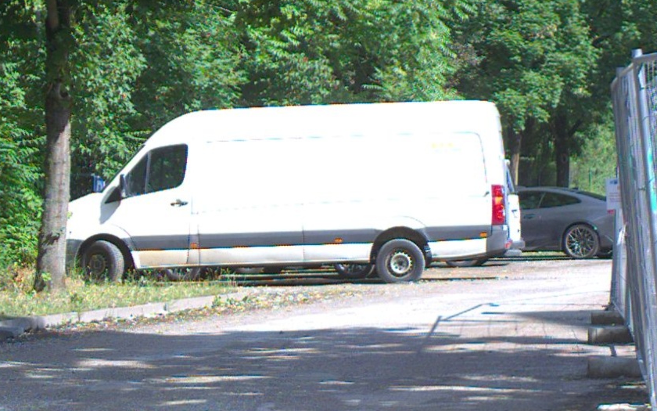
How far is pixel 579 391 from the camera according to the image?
58.1ft

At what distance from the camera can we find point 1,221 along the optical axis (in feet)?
119

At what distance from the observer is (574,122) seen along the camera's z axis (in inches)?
2730

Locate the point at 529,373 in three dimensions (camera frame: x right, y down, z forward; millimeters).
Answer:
(1431, 1191, 19210)

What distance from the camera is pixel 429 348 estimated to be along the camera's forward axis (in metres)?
21.7

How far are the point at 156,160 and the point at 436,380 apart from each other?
2143 centimetres

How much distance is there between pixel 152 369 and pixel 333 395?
296cm

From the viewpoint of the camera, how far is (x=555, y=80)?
63.1 metres

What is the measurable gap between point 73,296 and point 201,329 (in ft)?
13.0

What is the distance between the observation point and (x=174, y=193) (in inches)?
1559

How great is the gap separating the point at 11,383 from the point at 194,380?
129 cm

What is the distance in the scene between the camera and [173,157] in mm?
39766

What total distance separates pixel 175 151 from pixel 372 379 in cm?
2097

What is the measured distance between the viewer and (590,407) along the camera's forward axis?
1660cm

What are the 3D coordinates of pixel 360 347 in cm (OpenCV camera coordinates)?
(26, 115, 2179)

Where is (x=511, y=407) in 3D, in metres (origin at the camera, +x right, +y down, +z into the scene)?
(1.14, 1.25, 16.77)

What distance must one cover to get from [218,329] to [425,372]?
17.9ft

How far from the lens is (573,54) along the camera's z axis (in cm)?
6386
